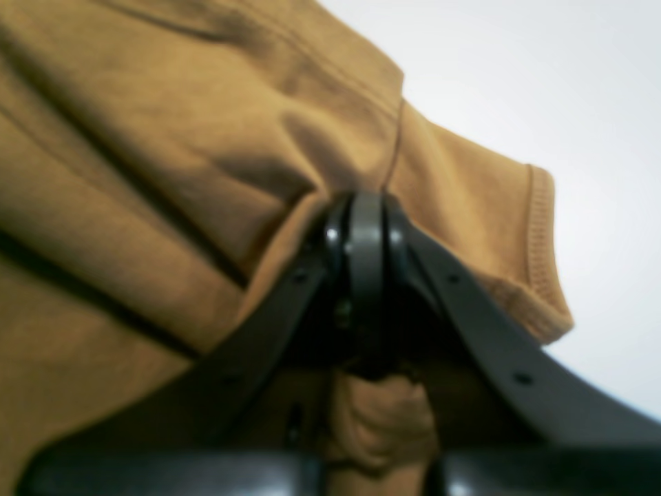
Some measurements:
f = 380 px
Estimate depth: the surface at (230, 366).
2.4 inches
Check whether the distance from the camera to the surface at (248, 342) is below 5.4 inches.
Yep
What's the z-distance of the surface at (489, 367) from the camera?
2.3 inches
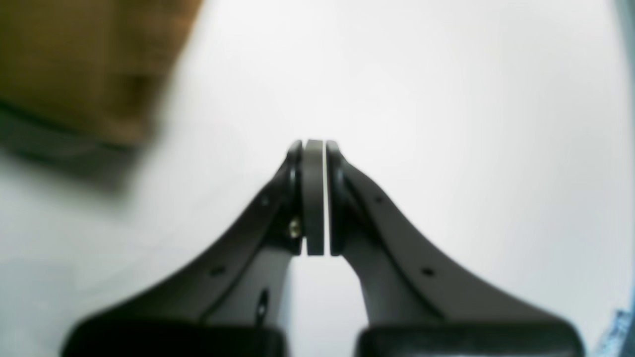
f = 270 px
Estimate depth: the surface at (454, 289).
2.1 inches
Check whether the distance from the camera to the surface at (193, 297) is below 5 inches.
Yep
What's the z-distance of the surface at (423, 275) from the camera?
2.2 inches
